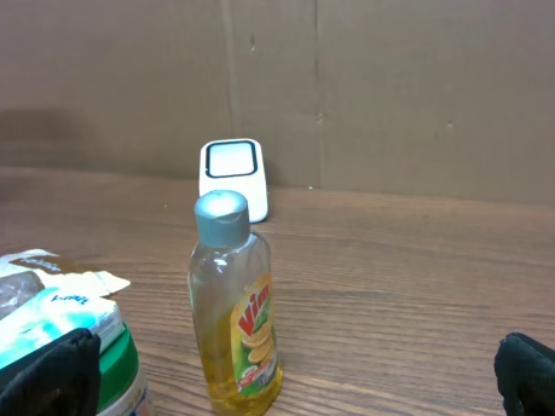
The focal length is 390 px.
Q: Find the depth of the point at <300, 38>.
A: 563mm
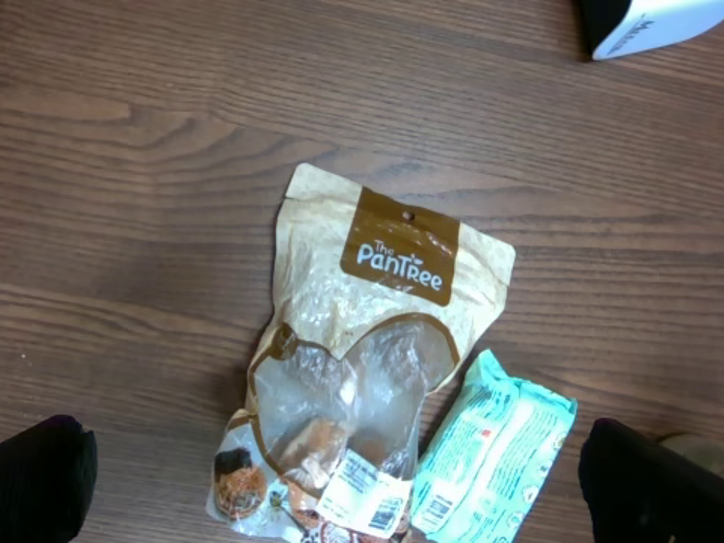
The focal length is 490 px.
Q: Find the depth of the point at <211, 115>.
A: 302mm
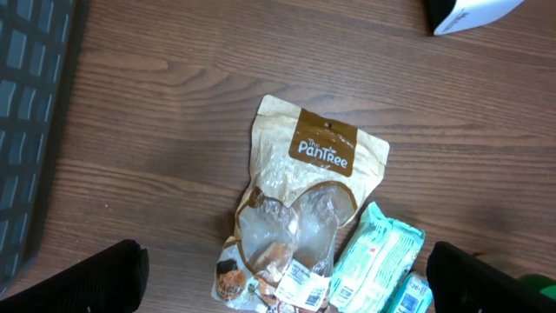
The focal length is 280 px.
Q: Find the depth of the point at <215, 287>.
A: 283mm
